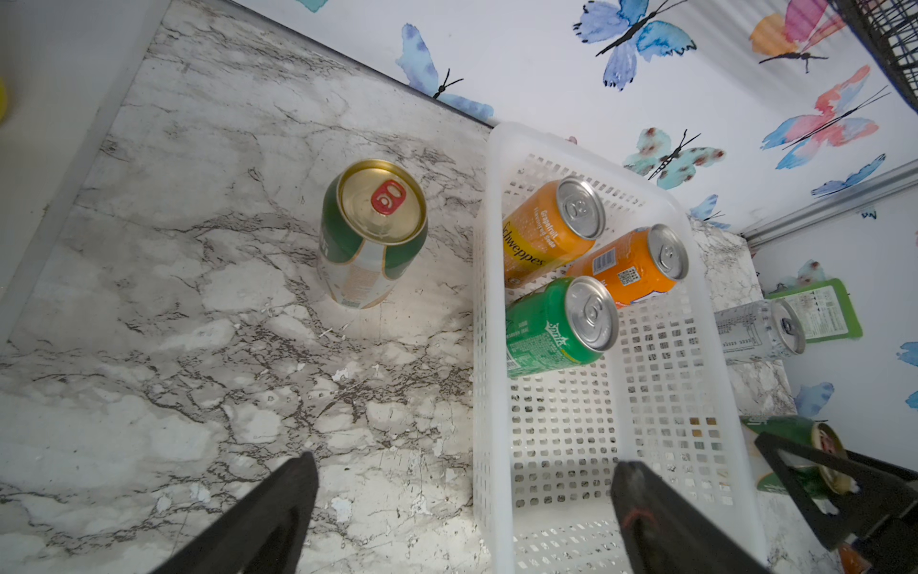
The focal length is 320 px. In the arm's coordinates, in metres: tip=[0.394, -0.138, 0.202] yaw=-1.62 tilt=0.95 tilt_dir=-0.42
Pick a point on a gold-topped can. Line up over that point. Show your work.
Gold-topped can: at (374, 206)
Where the gripper would land: (355, 451)
Offset right in the image ≈ -0.025 m (as if seen from straight overhead; perspective puts the point's pixel right of the landing spot)
Offset up in the image ≈ 0.125 m
Image right, in the arm's axes = (cos(yaw), sin(yaw)) = (cos(-1.62), sin(-1.62)) = (-0.049, -0.999)
Image up, in the arm's axes = (-sin(yaw), cos(yaw)) = (0.999, -0.049)
Move = offset right × image right + offset up × image up = -0.025 × (-0.049, -0.999) + 0.125 × (0.999, -0.049) = (0.126, 0.019) m
New position = tip + move = (0.394, -0.138) + (0.126, 0.019) = (0.520, -0.119) m
Distance to move = √(0.126² + 0.019²) = 0.127 m
Already lined up (within 0.02 m)? 0.127 ≥ 0.02, so no
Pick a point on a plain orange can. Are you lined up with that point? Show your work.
Plain orange can: at (552, 228)
Where the gripper would land: (355, 451)
Offset right in the image ≈ 0.111 m
Offset up in the image ≈ 0.151 m
Image right, in the arm's axes = (cos(yaw), sin(yaw)) = (cos(-1.62), sin(-1.62)) = (-0.049, -0.999)
Image up, in the arm's axes = (-sin(yaw), cos(yaw)) = (0.999, -0.049)
Move = offset right × image right + offset up × image up = 0.111 × (-0.049, -0.999) + 0.151 × (0.999, -0.049) = (0.145, -0.118) m
New position = tip + move = (0.394, -0.138) + (0.145, -0.118) = (0.539, -0.256) m
Distance to move = √(0.145² + (-0.118)²) = 0.187 m
Lined up (within 0.02 m)? 0.187 ≥ 0.02, so no
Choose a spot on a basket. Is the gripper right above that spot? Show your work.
Basket: at (648, 405)
Where the gripper would land: (355, 451)
Offset right in the image ≈ 0.295 m
Offset up in the image ≈ 0.039 m
Image right, in the arm's axes = (cos(yaw), sin(yaw)) = (cos(-1.62), sin(-1.62)) = (-0.049, -0.999)
Image up, in the arm's axes = (-sin(yaw), cos(yaw)) = (0.999, -0.049)
Move = offset right × image right + offset up × image up = 0.295 × (-0.049, -0.999) + 0.039 × (0.999, -0.049) = (0.025, -0.297) m
New position = tip + move = (0.394, -0.138) + (0.025, -0.297) = (0.419, -0.435) m
Distance to move = √(0.025² + (-0.297)²) = 0.298 m
Lined up (within 0.02 m)? 0.298 ≥ 0.02, so no
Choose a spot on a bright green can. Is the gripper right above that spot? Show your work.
Bright green can: at (562, 321)
Where the gripper would land: (355, 451)
Offset right in the image ≈ 0.108 m
Offset up in the image ≈ 0.078 m
Image right, in the arm's axes = (cos(yaw), sin(yaw)) = (cos(-1.62), sin(-1.62)) = (-0.049, -0.999)
Image up, in the arm's axes = (-sin(yaw), cos(yaw)) = (0.999, -0.049)
Move = offset right × image right + offset up × image up = 0.108 × (-0.049, -0.999) + 0.078 × (0.999, -0.049) = (0.073, -0.112) m
New position = tip + move = (0.394, -0.138) + (0.073, -0.112) = (0.467, -0.250) m
Distance to move = √(0.073² + (-0.112)²) = 0.134 m
Lined up (within 0.02 m)? 0.134 ≥ 0.02, so no
